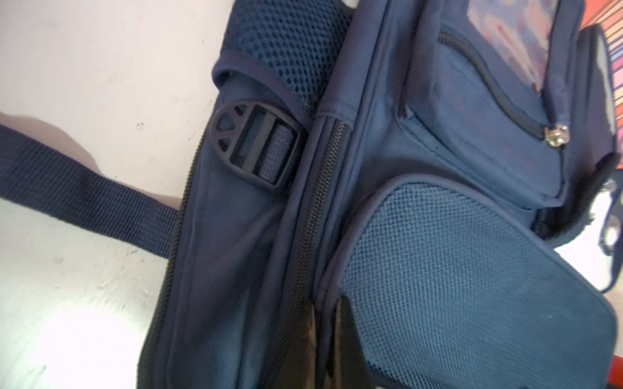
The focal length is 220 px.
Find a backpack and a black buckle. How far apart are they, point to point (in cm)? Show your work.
Backpack: at (394, 184), depth: about 10.3 cm
Black buckle: at (250, 127), depth: about 9.9 cm
Difference in the image plane: about 7.1 cm
Depth difference = 10.3 - 9.9 = 0.4 cm
Straight-line distance = sqrt(difference in the image plane^2 + depth difference^2) = sqrt(7.1^2 + 0.4^2) = 7.1 cm
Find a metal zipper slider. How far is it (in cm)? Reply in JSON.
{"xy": [556, 138], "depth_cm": 15.0}
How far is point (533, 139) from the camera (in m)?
0.145
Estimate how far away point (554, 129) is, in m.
0.150
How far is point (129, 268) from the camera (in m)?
0.109
